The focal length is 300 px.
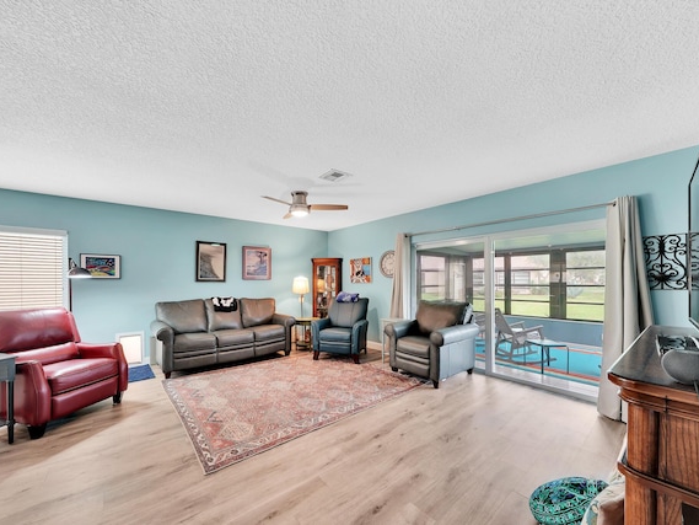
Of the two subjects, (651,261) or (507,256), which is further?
(507,256)

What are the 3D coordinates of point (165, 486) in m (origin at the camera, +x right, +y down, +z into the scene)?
(-1.18, 1.43, 1.84)

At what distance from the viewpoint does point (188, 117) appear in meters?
2.05

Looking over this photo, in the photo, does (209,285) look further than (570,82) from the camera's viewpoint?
Yes

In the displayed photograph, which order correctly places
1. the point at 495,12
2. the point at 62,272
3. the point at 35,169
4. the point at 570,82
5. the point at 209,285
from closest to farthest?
1. the point at 495,12
2. the point at 570,82
3. the point at 35,169
4. the point at 62,272
5. the point at 209,285

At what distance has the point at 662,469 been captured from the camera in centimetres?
80

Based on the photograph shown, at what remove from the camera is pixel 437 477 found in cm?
199

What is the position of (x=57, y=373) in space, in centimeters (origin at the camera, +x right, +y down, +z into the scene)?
(-259, 98, 250)

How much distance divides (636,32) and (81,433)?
4551 millimetres

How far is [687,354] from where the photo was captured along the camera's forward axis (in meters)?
0.80

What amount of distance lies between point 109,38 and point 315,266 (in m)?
5.28

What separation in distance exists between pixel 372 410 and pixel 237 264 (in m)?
3.77

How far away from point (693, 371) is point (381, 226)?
492 cm

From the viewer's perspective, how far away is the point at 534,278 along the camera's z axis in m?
4.19

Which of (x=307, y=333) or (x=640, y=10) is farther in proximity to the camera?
(x=307, y=333)

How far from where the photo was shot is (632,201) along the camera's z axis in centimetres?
292

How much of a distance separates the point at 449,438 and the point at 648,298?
226cm

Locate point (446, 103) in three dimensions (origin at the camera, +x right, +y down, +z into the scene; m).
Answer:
(0.63, -1.05, 1.98)

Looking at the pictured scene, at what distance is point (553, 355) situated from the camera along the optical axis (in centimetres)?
445

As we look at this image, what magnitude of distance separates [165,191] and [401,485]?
4037 millimetres

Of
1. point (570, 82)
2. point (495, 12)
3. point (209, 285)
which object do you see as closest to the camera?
point (495, 12)

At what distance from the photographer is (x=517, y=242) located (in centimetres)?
401

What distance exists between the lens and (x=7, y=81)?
5.30 ft
